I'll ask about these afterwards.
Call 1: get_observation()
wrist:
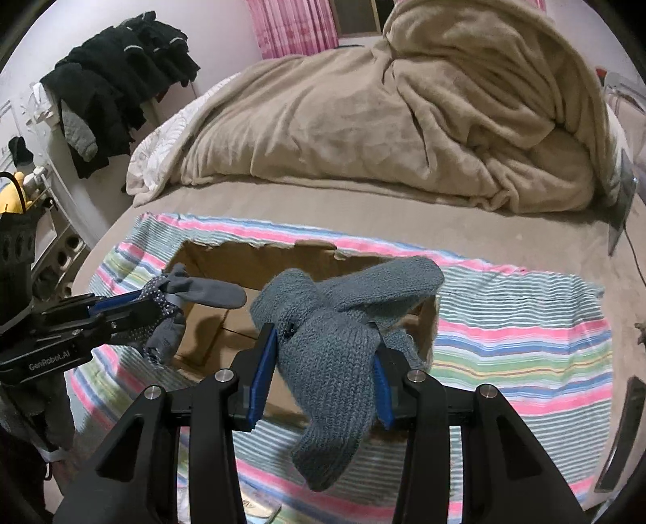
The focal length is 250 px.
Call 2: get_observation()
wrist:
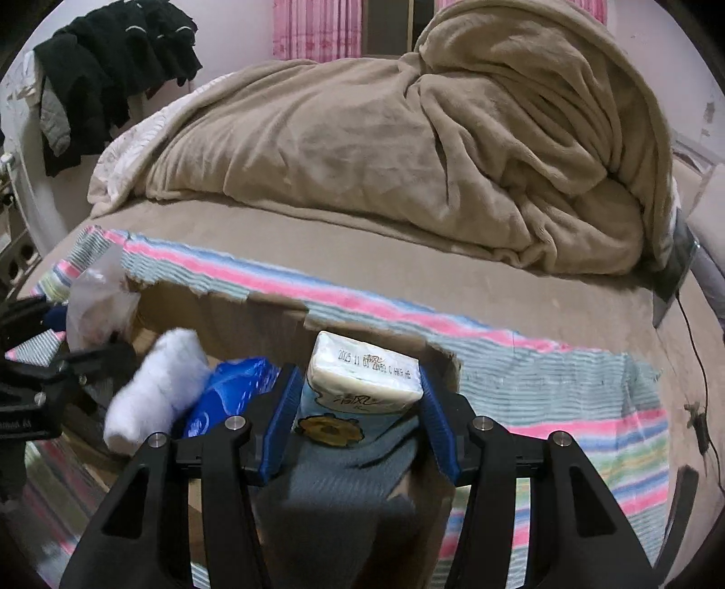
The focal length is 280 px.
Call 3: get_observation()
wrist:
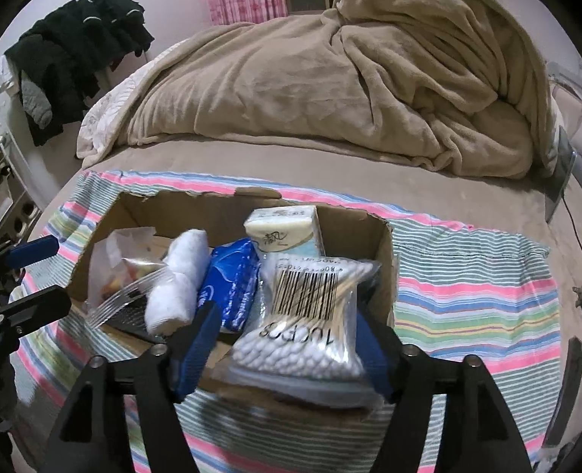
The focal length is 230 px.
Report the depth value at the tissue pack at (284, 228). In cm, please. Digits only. 14.2
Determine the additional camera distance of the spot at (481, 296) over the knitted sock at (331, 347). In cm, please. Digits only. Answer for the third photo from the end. 12.3
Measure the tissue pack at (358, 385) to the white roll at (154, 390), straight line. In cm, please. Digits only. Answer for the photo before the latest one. 10.3
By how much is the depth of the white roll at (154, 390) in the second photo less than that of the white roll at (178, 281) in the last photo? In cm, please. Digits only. 3.3
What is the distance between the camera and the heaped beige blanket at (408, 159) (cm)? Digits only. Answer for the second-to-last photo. 29.5
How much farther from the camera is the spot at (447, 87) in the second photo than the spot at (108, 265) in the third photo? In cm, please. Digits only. 14.7
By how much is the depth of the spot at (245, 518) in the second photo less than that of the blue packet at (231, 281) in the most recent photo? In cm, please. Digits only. 11.3
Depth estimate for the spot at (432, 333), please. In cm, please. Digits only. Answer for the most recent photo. 16.0
